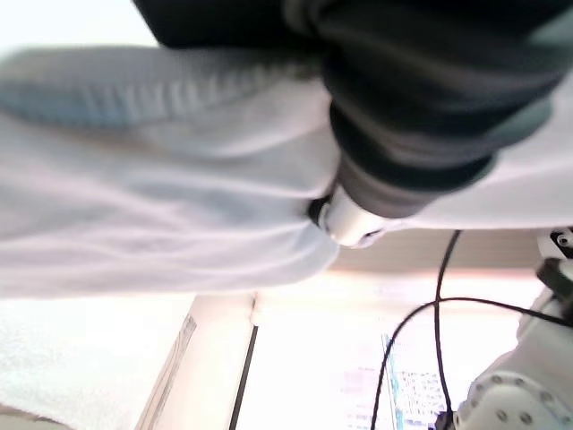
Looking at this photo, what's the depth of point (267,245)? around 0.123 metres
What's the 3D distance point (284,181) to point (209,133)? around 0.027 metres
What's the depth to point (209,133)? around 0.082 metres
